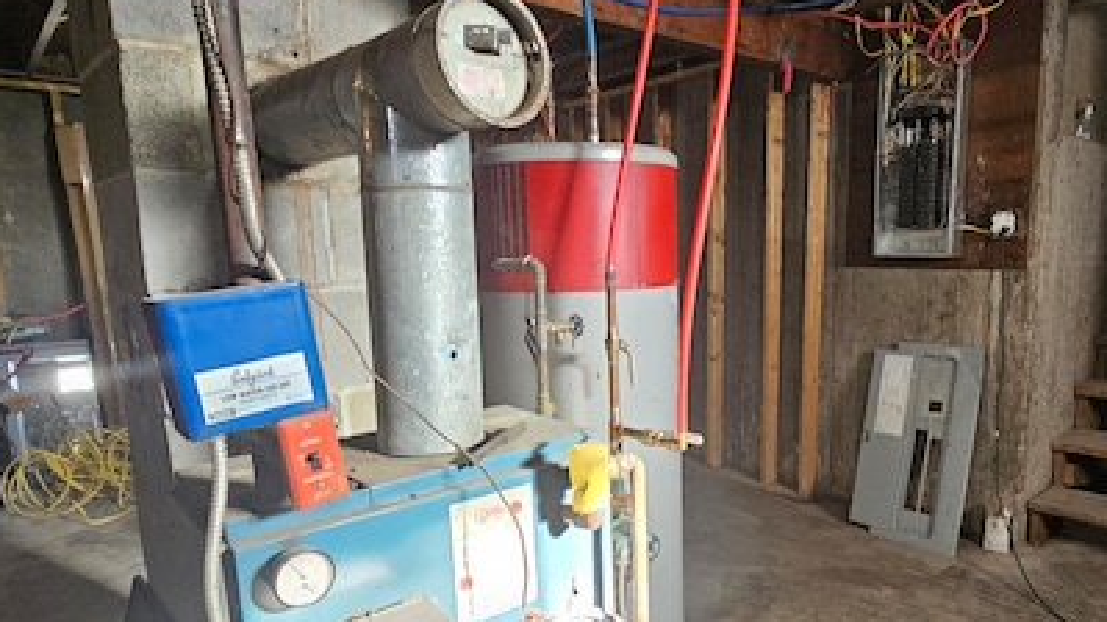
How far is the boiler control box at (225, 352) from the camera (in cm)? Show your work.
Endpoints: (160, 372), (316, 336)
True span ≈ 17.0 cm
Span in the image = sqrt((316 - 160)^2 + (372 - 336)^2) = 160 px
Focal length ≈ 720 px
Distance = focal length * true span / span in the image = 720 * 17.0 / 160 = 76.5 cm
